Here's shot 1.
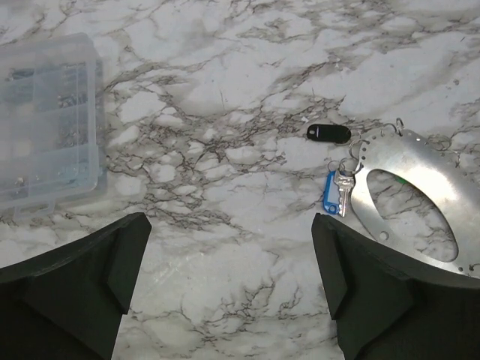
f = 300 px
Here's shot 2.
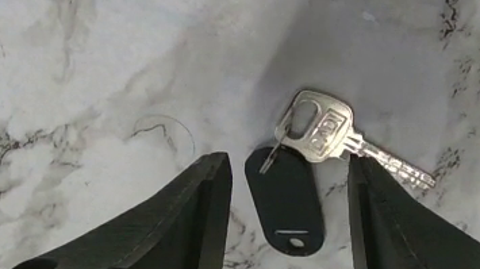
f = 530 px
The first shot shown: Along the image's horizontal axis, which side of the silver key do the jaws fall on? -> left
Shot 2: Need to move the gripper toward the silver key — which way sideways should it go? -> right
